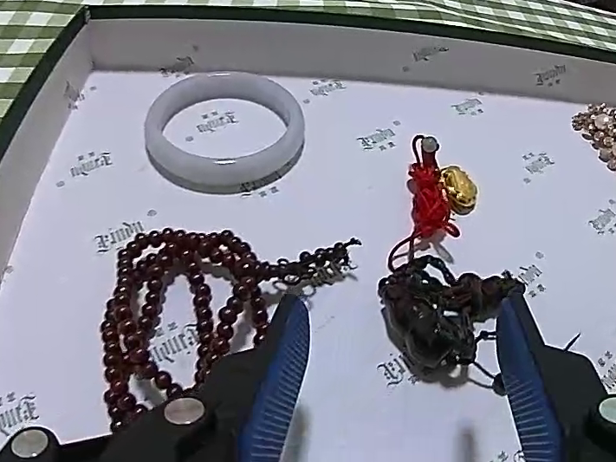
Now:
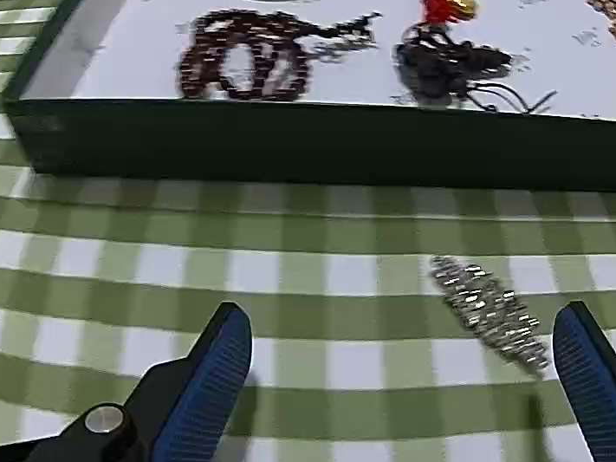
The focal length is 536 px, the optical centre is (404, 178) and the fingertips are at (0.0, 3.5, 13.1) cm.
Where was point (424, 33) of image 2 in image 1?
[415, 260]
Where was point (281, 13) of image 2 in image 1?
[230, 232]
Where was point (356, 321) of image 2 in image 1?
out of view
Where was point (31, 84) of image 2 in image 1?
out of view
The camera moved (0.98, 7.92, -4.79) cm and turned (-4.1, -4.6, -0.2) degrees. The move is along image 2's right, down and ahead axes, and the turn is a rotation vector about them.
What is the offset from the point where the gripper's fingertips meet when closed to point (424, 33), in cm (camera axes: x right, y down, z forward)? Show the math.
Same point in image 1: (415, 260)
Lens distortion: small
Without the rotation = (415, 260) rotated by (4.1, 4.6, 0.2) degrees = (458, 221)
Disparity in y = 221 − 33 = 188 px
Pixels from centre = 221 − 178 = 43 px
Depth = (focal length × move down − pixels from centre × move ahead) ÷ disparity = (536 × 7.92 − 43 × (-4.79)) ÷ 188 = (4245.12 − (-205.97)) ÷ 188 = 4451.09 ÷ 188 = 23.7 cm
Right of the camera ≈ 0.9 cm
Down from the camera ≈ -6.6 cm
Offset = (right, down, depth) − fingertips = (0.9, -6.6, 23.7) − (0.0, 3.5, 13.1) = (0.9, -10.1, 10.6) cm
Would the fingertips close on that exact spot? no
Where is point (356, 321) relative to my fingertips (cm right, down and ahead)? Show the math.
Same point in image 1: out of view, so can't triangulate
Depth by eye ≈ 14.5 cm
Right of the camera = (x − centre x) × depth ÷ focal length = (356 − 404) × 14.5 ÷ 536 = -1.3 cm
Down from the camera = (y − centre y) × depth ÷ focal length = (321 − 178) × 14.5 ÷ 536 = 3.9 cm
Offset = (right, down, depth) − fingertips = (-1.3, 3.9, 14.5) − (0.0, 3.5, 13.1) = (-1.3, 0.4, 1.4) cm
Would the fingertips close on that exact spot? maybe
